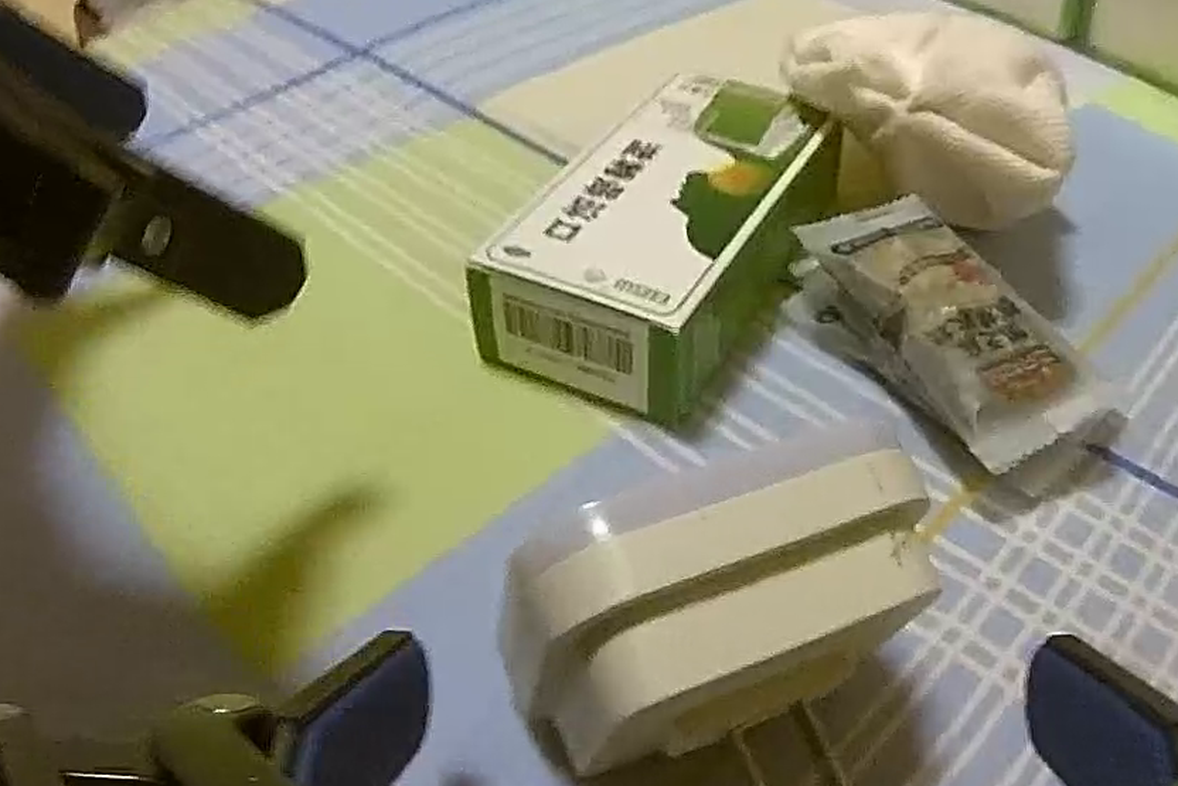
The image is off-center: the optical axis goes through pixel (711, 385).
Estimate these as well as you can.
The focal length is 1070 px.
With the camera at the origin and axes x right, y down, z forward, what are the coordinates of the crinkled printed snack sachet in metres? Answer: 0.051, -0.015, 0.242
